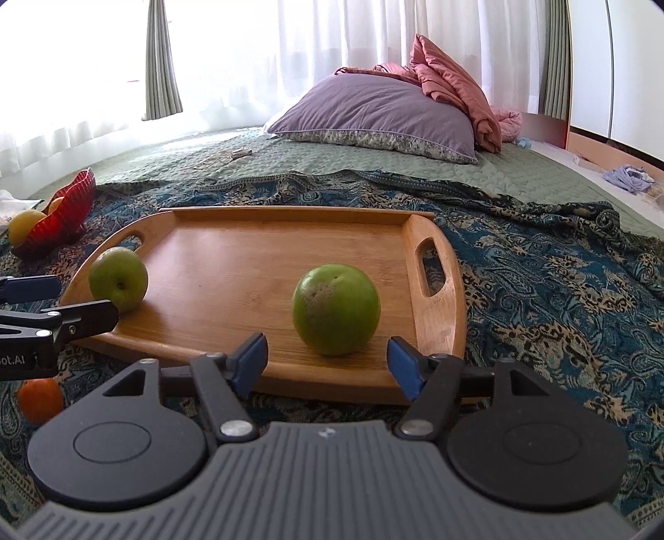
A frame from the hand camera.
(1) Distance of the spot at (266, 106) from the lens?
Solution: About 152.9 cm
(2) How far off is the spot at (535, 242) from whoever took this picture?
Solution: About 33.9 cm
(3) I need to know if the spot at (169, 384) is closer than 4 cm to the camera. True or false?
Solution: False
(4) So which is further, the spot at (321, 281) or the wooden tray located at (233, 249)?
Solution: The wooden tray located at (233, 249)
(5) Estimate depth: the spot at (268, 215).
Solution: About 38.4 cm
(6) How far off is the spot at (172, 58) from whoever took this picture?
Solution: About 133.1 cm
